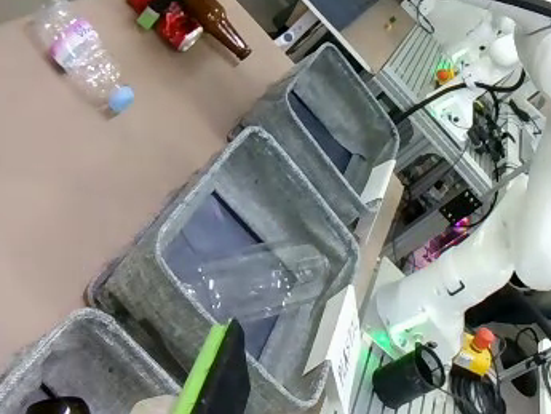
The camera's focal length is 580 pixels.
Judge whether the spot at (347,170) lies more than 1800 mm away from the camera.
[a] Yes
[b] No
b

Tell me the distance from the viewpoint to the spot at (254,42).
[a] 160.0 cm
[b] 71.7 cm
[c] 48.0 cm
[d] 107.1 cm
d

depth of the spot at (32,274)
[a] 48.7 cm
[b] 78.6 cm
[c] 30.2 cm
a

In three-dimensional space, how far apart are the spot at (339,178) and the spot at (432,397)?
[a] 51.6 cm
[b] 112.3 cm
a

